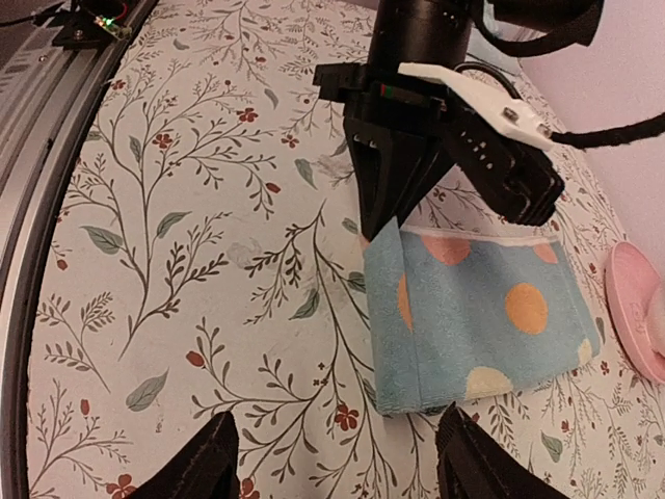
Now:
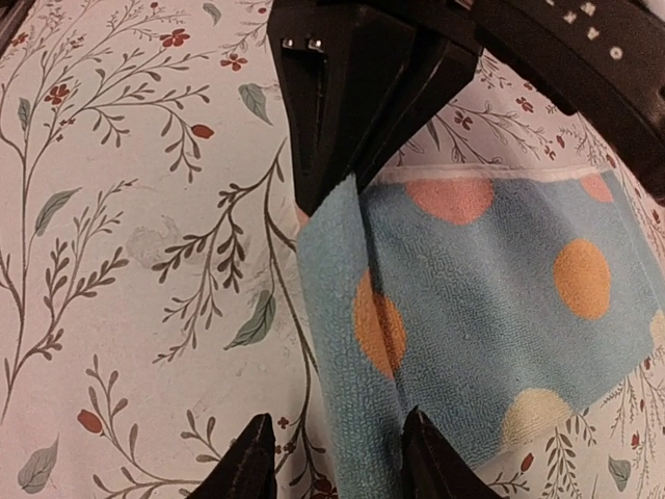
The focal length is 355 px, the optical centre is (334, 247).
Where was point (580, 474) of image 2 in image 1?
[517, 438]
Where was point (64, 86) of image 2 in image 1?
[168, 136]
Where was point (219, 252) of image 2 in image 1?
[286, 263]
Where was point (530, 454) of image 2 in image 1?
[477, 413]
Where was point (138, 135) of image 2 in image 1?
[230, 183]
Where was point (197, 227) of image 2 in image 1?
[273, 247]
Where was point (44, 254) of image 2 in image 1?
[165, 250]
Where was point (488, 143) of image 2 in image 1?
[455, 211]
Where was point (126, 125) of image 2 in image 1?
[220, 174]
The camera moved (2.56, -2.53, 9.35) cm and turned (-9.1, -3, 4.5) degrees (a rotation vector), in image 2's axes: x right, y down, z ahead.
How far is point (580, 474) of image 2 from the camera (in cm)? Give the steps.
In image 1: (517, 438)
Lens distortion: too large to triangulate
Estimated depth ≈ 12.9 cm
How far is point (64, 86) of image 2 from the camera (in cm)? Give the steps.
In image 1: (168, 136)
Lens distortion: too large to triangulate
Estimated depth ≈ 14.4 cm
